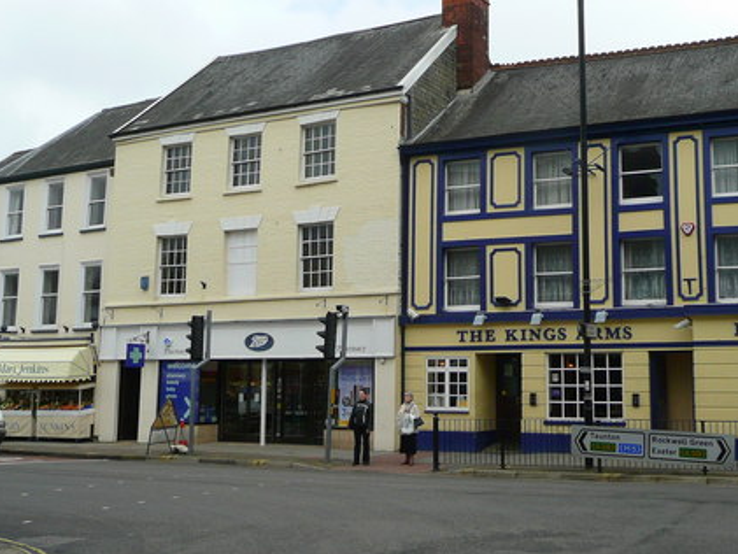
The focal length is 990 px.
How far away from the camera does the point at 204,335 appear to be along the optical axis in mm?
27465

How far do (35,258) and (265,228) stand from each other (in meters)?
10.3

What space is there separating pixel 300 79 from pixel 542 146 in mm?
8973

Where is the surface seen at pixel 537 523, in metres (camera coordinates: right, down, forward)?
(2.11, 3.08, 12.46)

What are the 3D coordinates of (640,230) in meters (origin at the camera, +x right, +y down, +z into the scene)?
(6.64, -1.13, 23.87)

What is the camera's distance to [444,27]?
30099mm

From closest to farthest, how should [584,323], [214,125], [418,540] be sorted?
[418,540] < [584,323] < [214,125]

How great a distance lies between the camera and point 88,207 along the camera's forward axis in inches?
1336

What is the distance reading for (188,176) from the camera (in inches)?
1224

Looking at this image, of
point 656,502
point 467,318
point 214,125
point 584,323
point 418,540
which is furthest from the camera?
point 214,125

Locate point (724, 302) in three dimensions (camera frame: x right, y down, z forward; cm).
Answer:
(832, 60, 2276)

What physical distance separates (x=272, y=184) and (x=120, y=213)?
19.8ft

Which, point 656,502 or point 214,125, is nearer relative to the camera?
point 656,502

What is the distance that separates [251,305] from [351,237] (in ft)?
12.3

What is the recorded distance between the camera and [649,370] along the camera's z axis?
23432 millimetres

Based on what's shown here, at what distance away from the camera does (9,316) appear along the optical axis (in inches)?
1395

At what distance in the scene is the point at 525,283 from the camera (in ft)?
82.3

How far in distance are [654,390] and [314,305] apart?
9.49m

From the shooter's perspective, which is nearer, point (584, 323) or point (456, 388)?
point (584, 323)

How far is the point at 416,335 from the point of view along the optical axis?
86.5ft

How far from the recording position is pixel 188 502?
15.5m

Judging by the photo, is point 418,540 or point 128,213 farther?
point 128,213

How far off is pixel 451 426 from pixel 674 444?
788 cm
